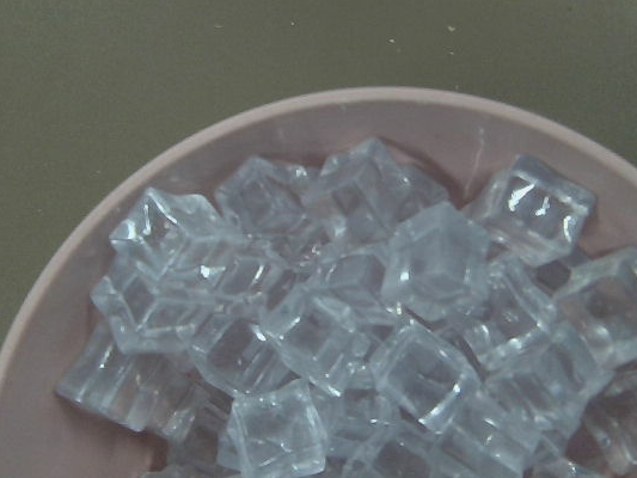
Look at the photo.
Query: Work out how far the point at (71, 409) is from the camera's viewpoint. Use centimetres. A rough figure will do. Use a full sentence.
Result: Seen from the camera, the point at (71, 409) lies at a depth of 16 centimetres.
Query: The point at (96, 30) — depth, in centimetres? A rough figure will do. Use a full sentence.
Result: The z-distance from the camera to the point at (96, 30) is 24 centimetres.
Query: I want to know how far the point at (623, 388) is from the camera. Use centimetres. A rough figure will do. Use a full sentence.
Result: The distance between the lens and the point at (623, 388) is 16 centimetres.
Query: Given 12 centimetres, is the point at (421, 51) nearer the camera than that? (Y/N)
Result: N
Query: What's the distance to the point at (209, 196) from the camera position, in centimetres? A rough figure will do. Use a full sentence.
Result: Looking through the camera, the point at (209, 196) is about 16 centimetres away.
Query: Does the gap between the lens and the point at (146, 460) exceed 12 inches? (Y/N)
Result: N
